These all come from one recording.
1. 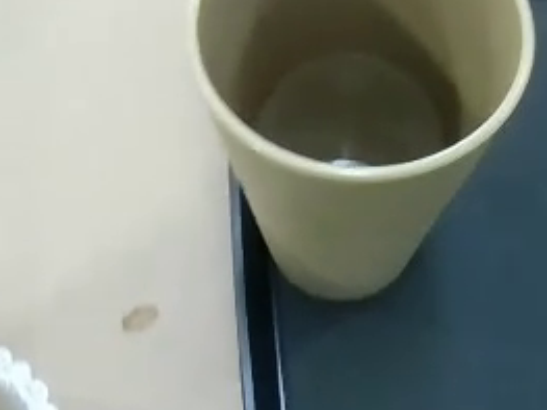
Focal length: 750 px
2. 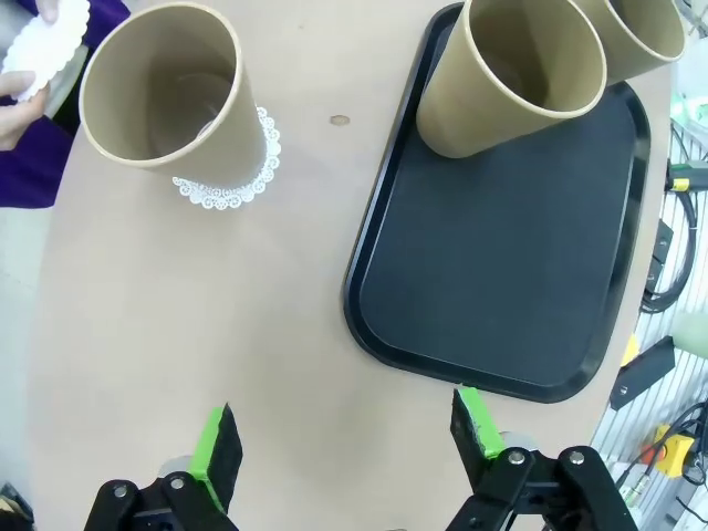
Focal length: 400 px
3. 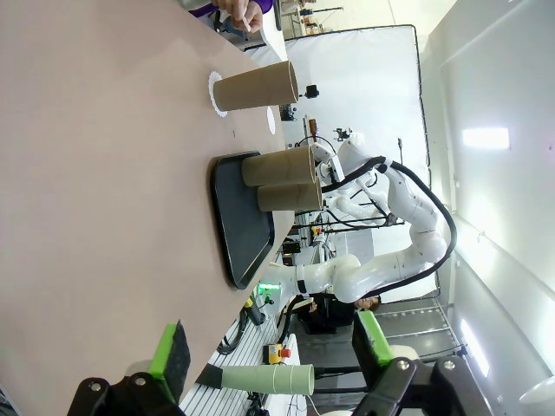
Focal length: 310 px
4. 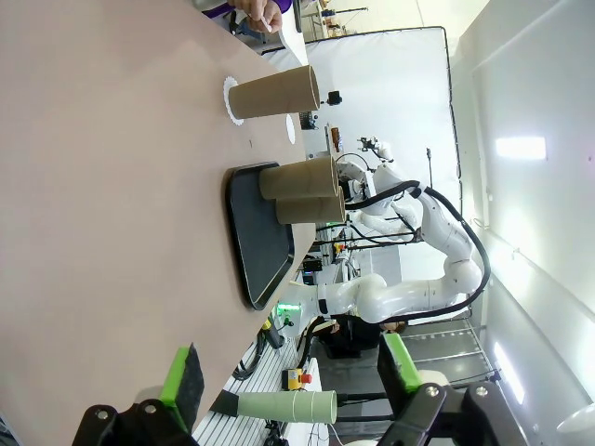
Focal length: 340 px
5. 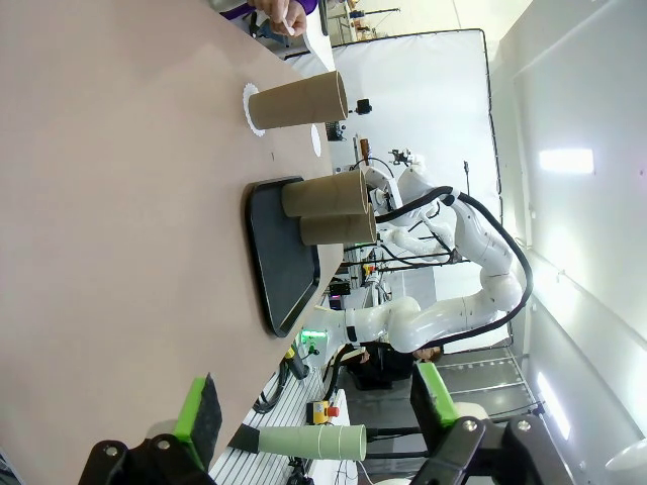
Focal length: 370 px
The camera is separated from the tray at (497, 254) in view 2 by 13 in.
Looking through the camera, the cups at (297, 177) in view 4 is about 26 in away.
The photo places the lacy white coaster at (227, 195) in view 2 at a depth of 12 in.
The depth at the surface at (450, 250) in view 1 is 13 in.
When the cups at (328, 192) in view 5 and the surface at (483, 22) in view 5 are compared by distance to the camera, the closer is the cups at (328, 192) in view 5.
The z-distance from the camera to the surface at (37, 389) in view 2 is 12 in.
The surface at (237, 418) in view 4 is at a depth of 30 in.
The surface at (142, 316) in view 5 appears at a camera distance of 12 in.
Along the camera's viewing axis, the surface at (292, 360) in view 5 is 39 in out.
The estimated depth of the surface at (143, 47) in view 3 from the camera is 14 in.
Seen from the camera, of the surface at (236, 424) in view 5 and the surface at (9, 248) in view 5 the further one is the surface at (236, 424) in view 5.
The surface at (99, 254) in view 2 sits 12 in from the camera.
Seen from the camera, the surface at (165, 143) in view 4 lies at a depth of 15 in.
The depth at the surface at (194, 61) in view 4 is 18 in.
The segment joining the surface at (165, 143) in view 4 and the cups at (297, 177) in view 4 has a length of 13 in.
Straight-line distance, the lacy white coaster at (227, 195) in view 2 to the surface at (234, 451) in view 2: 9 in.
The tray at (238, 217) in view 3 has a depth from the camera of 26 in.
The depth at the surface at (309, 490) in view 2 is 13 in.
